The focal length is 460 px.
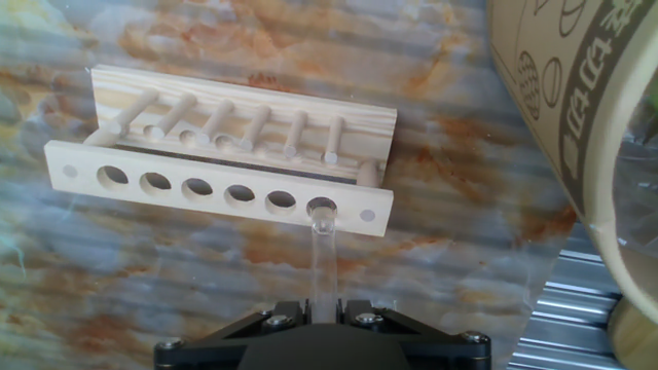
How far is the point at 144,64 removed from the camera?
36.4cm

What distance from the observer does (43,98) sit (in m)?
0.385

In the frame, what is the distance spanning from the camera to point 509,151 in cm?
38.2

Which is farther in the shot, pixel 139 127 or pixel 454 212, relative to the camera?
pixel 454 212

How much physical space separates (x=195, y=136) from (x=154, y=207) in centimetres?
9.8

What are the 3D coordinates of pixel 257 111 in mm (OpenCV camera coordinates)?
(-58, -53, 359)

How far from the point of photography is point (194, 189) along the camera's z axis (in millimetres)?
349

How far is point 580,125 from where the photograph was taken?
160 mm

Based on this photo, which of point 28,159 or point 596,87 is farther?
point 28,159

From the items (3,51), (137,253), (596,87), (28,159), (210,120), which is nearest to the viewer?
(596,87)

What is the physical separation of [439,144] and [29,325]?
502mm

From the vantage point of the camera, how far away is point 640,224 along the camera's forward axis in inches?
9.25

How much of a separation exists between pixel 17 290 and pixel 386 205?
0.434m

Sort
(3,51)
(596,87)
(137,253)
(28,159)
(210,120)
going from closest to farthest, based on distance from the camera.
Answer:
(596,87)
(210,120)
(3,51)
(28,159)
(137,253)

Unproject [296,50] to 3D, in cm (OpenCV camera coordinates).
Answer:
(-2.7, -9.8, 35.1)

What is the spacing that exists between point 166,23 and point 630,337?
0.516 meters

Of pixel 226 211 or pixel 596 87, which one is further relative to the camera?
pixel 226 211

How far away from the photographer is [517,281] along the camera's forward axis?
1.485 ft

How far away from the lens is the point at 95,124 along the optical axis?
396 mm

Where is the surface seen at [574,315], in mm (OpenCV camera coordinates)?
(245, 136, 473)

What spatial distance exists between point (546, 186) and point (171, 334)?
0.421 meters

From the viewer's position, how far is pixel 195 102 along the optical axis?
0.362 metres

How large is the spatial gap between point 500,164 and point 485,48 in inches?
3.94
